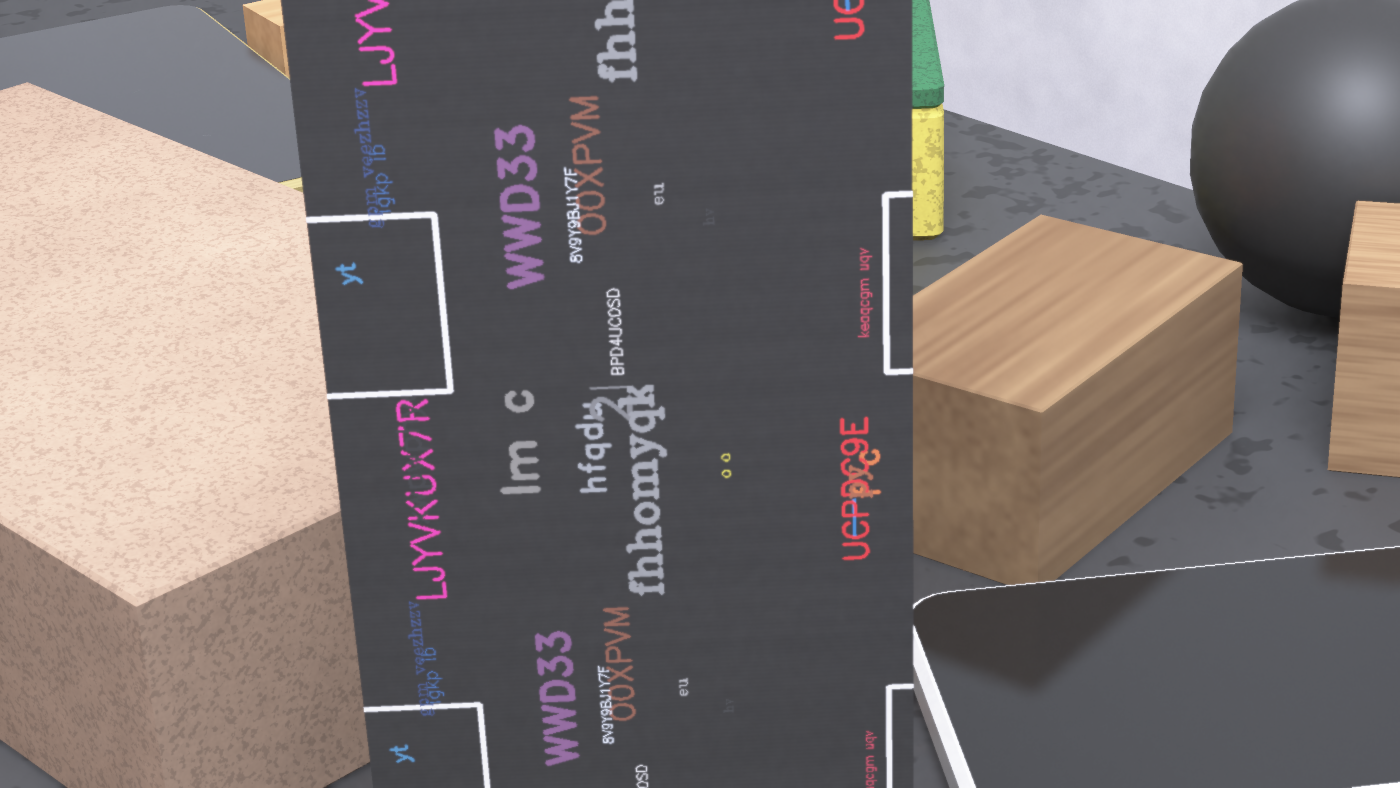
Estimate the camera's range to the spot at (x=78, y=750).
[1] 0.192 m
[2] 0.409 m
[2]
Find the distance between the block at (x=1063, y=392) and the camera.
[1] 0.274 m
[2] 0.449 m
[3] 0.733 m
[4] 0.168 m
[2]
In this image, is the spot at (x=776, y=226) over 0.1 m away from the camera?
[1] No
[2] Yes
[2]
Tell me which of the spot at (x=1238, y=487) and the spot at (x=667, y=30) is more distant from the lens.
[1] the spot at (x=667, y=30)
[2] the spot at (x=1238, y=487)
[2]
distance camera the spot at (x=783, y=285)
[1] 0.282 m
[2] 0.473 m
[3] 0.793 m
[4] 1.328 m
[1]
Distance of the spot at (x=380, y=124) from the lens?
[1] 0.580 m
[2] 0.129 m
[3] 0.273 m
[3]
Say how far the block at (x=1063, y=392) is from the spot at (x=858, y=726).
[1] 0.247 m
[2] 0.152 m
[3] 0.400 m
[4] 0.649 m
[2]
